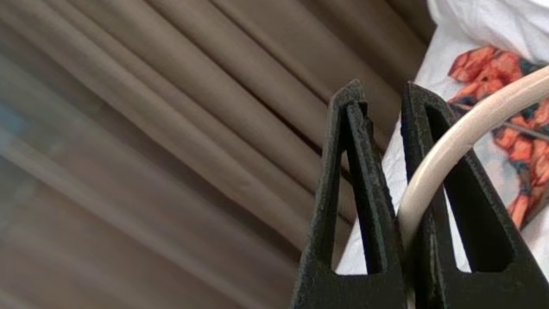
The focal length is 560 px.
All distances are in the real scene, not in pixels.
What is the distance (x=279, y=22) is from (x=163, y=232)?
2.395 ft

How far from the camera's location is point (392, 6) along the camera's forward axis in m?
1.945

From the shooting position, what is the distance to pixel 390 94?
6.239 ft

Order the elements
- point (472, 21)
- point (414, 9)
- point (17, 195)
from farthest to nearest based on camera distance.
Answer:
point (414, 9)
point (17, 195)
point (472, 21)

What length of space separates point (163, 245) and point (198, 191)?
179mm

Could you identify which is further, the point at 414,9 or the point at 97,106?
the point at 414,9

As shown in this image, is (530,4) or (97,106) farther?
(97,106)

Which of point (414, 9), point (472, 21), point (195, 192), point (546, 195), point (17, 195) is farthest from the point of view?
point (414, 9)

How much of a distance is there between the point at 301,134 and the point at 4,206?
32.01 inches

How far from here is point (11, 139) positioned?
1439 mm

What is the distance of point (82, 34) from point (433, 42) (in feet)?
2.809

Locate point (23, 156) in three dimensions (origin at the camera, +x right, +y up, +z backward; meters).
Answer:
(-0.611, -0.002, -1.448)

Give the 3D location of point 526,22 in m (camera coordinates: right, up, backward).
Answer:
(0.428, 0.224, -0.877)

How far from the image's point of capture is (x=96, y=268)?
149.2cm

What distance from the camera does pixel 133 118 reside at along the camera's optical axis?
4.983 ft

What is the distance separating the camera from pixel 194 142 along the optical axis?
1.536 m

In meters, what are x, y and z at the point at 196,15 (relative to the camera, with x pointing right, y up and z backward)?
(-0.215, 0.394, -1.570)

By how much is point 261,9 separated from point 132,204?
0.692 metres

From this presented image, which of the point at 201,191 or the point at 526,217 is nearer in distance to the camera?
the point at 526,217

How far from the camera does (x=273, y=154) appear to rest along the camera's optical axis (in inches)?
66.15

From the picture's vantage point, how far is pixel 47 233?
145.2cm

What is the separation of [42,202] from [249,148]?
555 millimetres

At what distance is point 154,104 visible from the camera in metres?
1.478
